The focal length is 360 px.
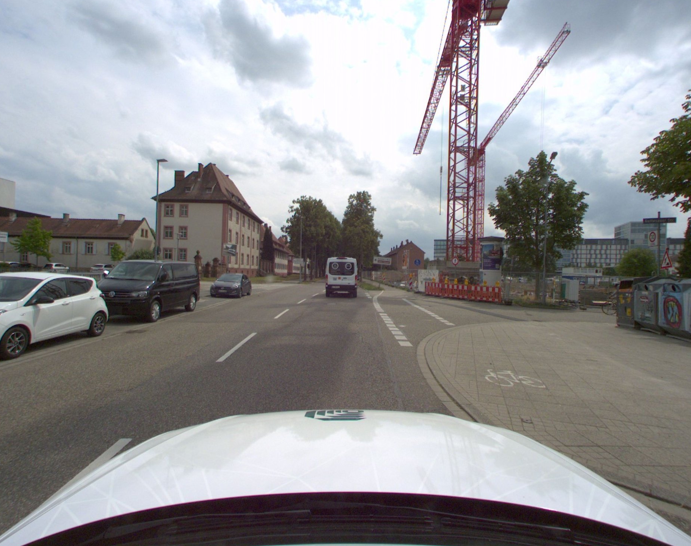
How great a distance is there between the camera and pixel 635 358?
7.04m

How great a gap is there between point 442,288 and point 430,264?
867cm

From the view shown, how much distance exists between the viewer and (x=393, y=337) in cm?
854

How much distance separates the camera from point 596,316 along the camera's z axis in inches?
682

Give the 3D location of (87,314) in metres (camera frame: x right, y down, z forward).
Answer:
(-6.03, 0.96, 8.13)

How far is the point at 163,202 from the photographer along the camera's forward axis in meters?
53.2

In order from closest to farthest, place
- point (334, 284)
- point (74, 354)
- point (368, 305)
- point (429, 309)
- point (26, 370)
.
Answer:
point (26, 370) → point (74, 354) → point (429, 309) → point (368, 305) → point (334, 284)

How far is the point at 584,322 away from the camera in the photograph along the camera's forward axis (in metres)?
14.6

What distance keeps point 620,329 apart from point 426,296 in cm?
1558

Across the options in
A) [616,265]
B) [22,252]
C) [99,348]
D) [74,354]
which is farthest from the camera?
[616,265]

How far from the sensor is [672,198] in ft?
45.2

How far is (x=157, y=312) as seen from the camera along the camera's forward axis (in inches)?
444

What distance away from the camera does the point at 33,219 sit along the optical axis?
48334mm

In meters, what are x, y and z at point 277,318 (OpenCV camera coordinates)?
(-2.31, 1.50, 12.02)

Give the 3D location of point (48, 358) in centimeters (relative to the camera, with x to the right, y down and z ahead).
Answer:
(-528, 150, 615)

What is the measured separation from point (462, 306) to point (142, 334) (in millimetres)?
15093

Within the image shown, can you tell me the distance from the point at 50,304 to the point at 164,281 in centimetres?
462

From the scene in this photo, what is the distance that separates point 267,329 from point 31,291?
5.40 meters

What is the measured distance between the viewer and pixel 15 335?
6247 millimetres

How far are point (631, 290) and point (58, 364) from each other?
16067 mm

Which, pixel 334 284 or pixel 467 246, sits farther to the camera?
pixel 467 246

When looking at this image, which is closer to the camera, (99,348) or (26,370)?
(26,370)

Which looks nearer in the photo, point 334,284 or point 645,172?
point 645,172
